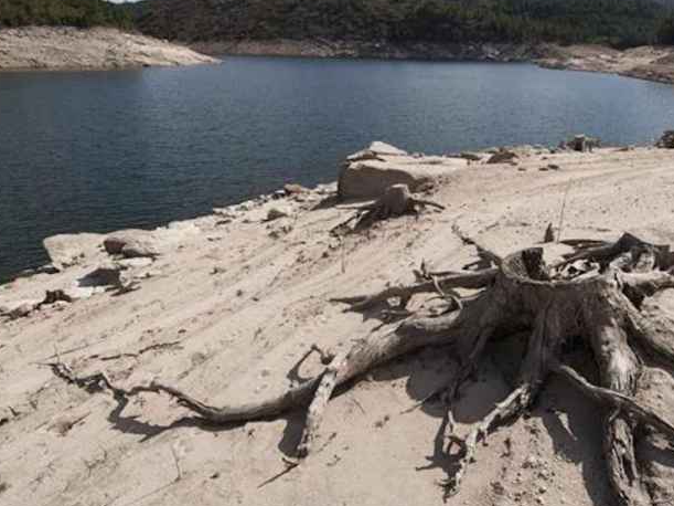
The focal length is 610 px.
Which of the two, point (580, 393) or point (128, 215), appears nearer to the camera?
point (580, 393)

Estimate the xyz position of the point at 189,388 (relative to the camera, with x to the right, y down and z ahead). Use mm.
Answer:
(-1812, 1677, 7791)

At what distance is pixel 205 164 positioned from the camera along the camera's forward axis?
3005cm

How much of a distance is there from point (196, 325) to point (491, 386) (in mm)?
5475

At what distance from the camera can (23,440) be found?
7480mm

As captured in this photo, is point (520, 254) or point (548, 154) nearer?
point (520, 254)

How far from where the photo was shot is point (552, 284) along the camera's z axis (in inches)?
241

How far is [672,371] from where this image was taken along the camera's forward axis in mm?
5590

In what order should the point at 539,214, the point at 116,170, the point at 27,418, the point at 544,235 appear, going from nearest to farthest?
1. the point at 27,418
2. the point at 544,235
3. the point at 539,214
4. the point at 116,170

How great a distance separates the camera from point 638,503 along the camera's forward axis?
4399 mm

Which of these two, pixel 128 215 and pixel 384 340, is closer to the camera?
pixel 384 340

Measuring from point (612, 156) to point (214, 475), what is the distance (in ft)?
60.7

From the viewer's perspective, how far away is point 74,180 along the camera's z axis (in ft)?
88.1

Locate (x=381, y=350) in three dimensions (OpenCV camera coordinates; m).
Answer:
(0.51, 1.09, 6.82)

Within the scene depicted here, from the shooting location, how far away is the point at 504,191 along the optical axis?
15.3m

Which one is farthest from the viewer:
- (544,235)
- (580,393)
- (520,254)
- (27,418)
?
(544,235)

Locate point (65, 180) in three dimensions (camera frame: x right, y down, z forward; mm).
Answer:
(-11356, -3060, 26839)

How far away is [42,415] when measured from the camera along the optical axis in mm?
7991

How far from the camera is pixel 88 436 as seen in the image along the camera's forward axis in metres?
7.19

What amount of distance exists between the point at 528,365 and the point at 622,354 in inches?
35.0

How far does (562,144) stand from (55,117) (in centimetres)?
3320

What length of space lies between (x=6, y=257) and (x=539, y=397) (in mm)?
17216

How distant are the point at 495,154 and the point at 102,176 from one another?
17.0 meters
